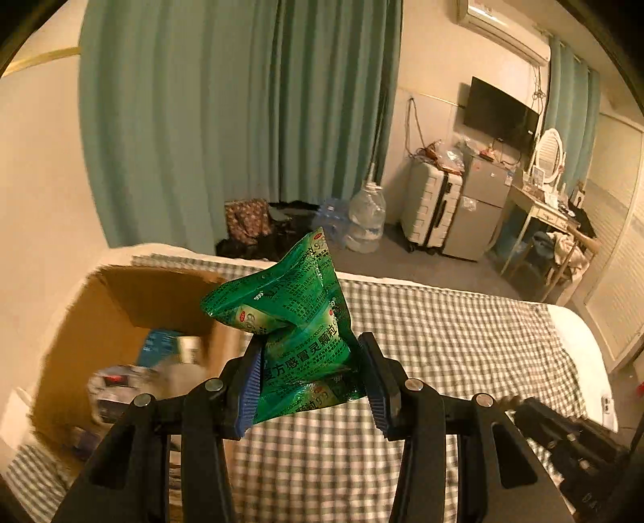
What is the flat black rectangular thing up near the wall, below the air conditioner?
It is a flat-screen TV or monitor.

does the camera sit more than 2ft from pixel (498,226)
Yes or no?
yes

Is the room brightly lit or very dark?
Fairly brightly lit

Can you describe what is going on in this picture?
A black gripper holds a shiny green packet above a bed with a checked cover and an open cardboard box, in a room with curtains, a suitcase, a small fridge and a TV.

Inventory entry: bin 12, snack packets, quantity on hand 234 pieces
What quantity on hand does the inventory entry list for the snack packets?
The entry lists 234 pieces on hand.

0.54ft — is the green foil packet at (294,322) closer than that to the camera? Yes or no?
yes

